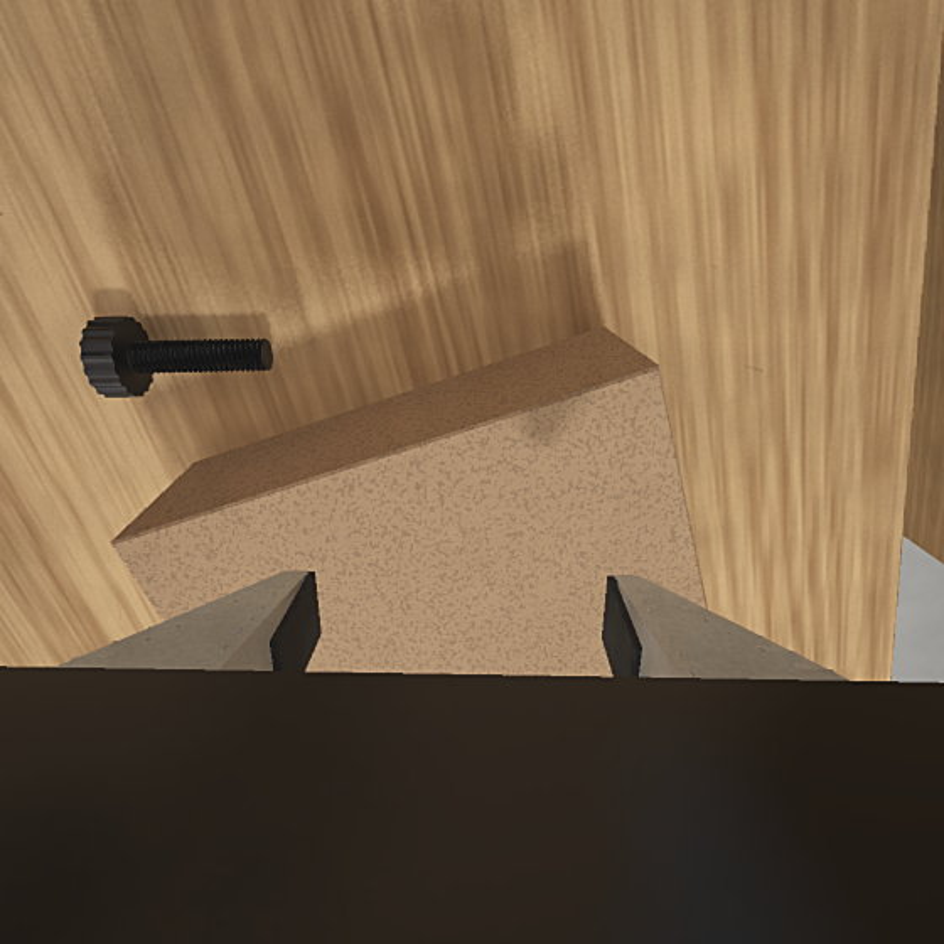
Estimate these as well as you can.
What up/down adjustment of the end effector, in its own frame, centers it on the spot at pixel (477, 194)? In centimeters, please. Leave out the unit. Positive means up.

8

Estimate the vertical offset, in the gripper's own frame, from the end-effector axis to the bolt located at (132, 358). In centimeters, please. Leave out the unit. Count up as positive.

3

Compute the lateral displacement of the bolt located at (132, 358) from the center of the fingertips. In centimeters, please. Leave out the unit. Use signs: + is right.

-10

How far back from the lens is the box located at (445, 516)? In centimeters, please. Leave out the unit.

15

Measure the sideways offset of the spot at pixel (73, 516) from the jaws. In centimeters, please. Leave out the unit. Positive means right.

-14

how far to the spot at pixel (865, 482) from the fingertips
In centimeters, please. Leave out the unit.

18

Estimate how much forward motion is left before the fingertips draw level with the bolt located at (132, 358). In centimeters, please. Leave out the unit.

8

